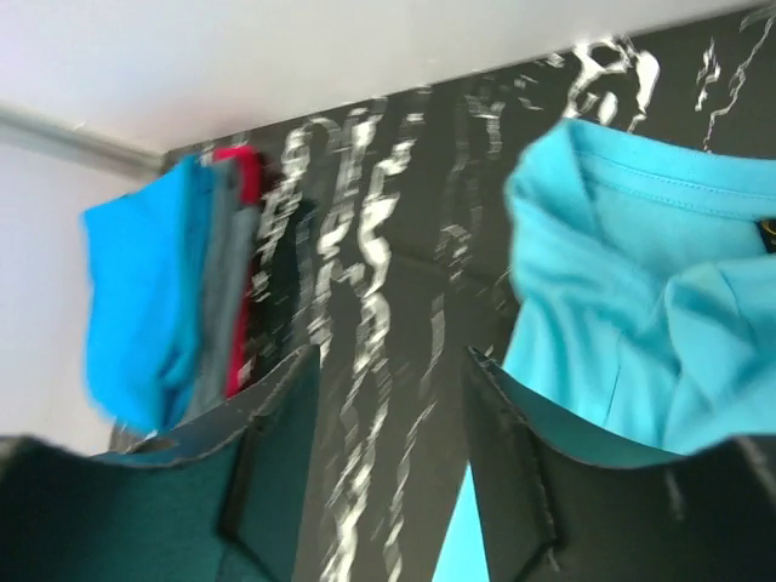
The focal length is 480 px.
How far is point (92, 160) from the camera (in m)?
0.541
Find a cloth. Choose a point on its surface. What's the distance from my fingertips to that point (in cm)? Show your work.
Where the fingertips would meet: pixel (387, 358), depth: about 14.9 cm
Cloth: pixel (149, 235), depth: about 39.3 cm
Forward = object depth - fingertip depth = 39.3 - 14.9 = 24.4 cm
Right of the fingertips: about -20.1 cm
Down from the fingertips: about -7.0 cm
Straight-line distance = sqrt(forward^2 + right^2 + down^2) = sqrt(24.4^2 + (-20.1)^2 + (-7.0)^2) = 32.4 cm
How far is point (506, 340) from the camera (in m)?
0.232
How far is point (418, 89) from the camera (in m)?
0.296
